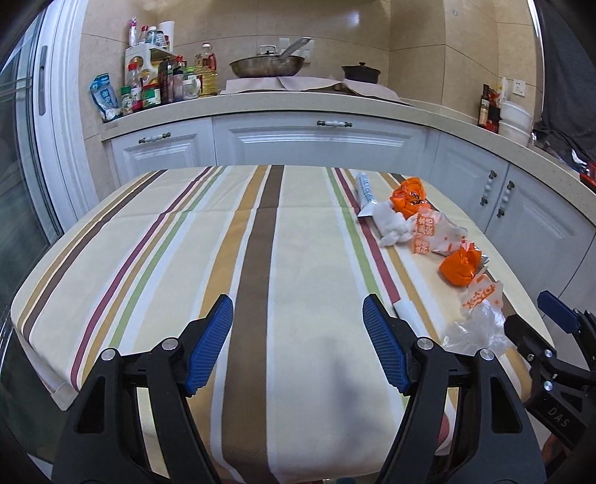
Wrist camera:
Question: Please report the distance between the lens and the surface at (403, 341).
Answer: about 75 mm

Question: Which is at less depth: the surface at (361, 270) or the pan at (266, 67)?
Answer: the surface at (361, 270)

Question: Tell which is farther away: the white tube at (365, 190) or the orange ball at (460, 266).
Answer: the white tube

